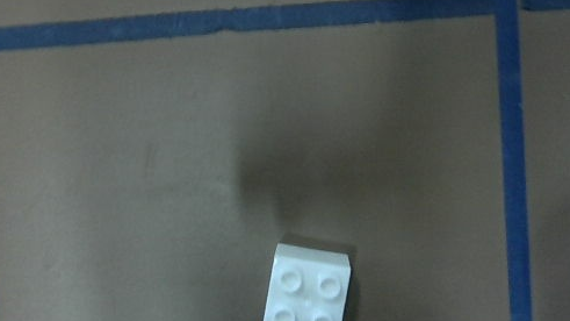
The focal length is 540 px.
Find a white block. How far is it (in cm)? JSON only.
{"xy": [310, 278], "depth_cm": 21.9}
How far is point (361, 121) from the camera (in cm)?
23.2
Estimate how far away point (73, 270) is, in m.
0.235
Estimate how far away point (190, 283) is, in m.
0.237
